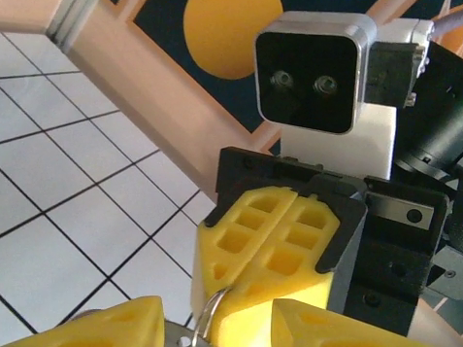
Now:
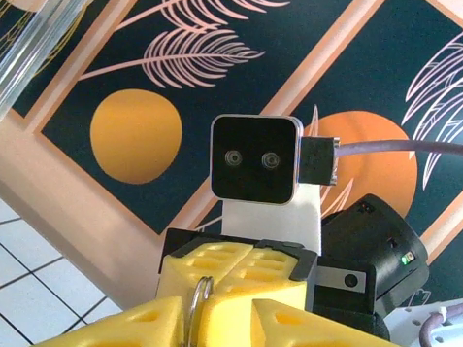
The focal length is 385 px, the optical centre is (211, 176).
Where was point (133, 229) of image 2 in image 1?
[225, 126]
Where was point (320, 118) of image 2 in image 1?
[453, 7]
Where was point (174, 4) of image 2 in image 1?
out of view
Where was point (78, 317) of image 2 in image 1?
[177, 207]
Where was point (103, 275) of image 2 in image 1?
[195, 170]
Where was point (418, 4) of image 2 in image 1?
out of view
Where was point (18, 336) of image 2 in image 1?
[129, 222]
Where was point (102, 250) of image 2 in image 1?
[193, 145]
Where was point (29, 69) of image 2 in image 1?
out of view
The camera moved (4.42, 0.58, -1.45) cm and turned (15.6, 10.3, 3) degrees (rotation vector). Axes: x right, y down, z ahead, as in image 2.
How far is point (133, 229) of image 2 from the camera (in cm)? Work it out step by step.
Match in image 1: (225, 126)
Lens distortion: small
Without the rotation = (225, 126) rotated by (-15.6, -10.3, -3) degrees = (155, 233)
Parallax in x = 155 - 133 = 22 px
Pixels from centre = 155 - 211 = -56 px
Depth = (focal length * move right - pixels from centre * move ahead) / parallax = (385 * 4.42 - (-56) * (-1.45)) / 22 = (1701.7 - 81.2) / 22 = 1620.5 / 22 = 73.7 cm
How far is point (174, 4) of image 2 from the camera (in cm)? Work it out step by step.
Match in image 1: out of view, so can't triangulate
Depth by eye: about 69.5 cm
